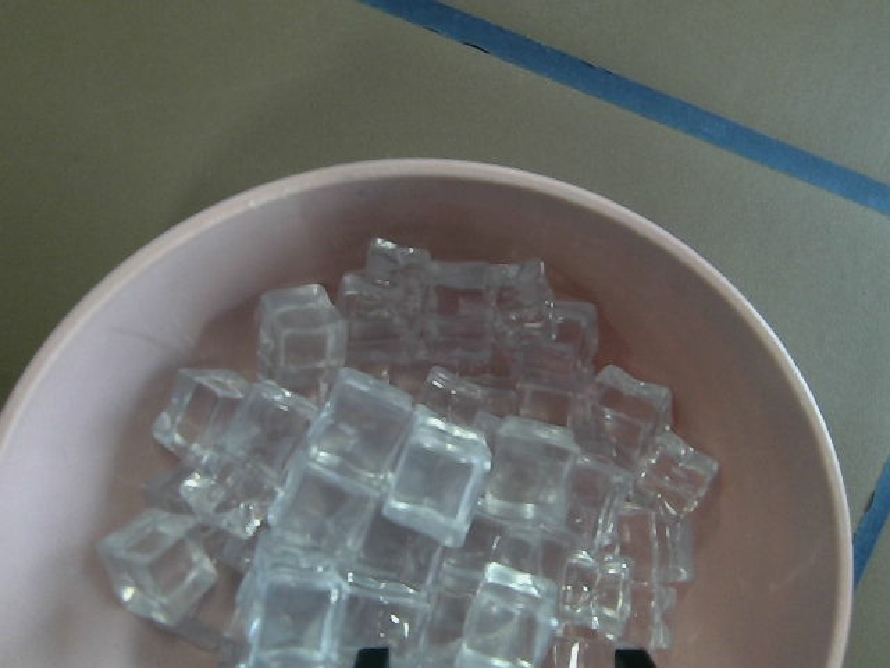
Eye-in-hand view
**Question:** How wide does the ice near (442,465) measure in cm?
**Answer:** 2.4 centimeters.

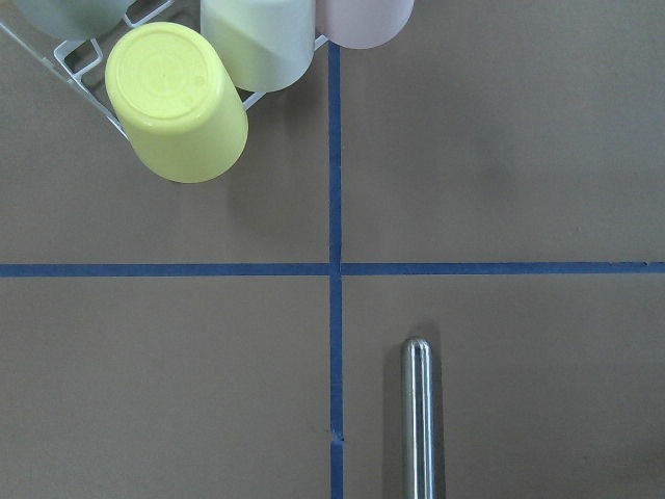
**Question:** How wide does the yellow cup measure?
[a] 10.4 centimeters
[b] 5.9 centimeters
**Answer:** b

